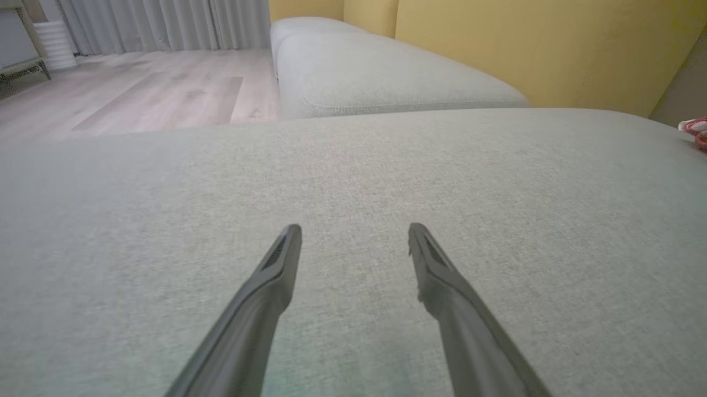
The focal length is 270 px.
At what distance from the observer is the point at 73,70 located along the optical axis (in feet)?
6.98

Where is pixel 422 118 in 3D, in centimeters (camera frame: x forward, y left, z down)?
(33.4, -8.6, -11.4)

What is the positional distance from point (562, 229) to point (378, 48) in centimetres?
88.0

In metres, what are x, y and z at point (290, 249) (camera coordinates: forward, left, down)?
(0.093, 0.021, 0.013)

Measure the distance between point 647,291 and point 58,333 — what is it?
0.30 meters

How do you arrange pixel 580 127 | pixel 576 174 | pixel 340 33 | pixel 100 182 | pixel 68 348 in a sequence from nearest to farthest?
pixel 68 348 < pixel 100 182 < pixel 576 174 < pixel 580 127 < pixel 340 33

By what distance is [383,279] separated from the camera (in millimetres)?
144

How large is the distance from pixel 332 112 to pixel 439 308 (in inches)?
19.43

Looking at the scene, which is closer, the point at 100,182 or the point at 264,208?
the point at 264,208

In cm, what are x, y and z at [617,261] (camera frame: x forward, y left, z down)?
(15.9, -16.2, 3.2)

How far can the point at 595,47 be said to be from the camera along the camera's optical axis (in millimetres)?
531

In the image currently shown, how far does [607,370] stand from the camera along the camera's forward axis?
0.377ft

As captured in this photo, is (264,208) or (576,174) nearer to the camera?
(264,208)

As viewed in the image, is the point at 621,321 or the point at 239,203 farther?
the point at 239,203

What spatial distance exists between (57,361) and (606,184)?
37.3 centimetres

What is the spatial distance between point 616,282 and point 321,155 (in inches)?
8.79

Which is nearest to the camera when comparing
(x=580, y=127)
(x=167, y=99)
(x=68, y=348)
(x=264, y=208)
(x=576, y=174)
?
(x=68, y=348)

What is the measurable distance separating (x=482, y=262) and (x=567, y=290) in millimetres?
46

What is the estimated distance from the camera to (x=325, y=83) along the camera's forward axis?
57.6cm

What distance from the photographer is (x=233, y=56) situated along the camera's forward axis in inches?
102.70

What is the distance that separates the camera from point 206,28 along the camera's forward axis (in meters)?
2.79

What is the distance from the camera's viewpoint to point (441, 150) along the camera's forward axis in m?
0.25

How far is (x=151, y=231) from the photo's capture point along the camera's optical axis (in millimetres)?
166
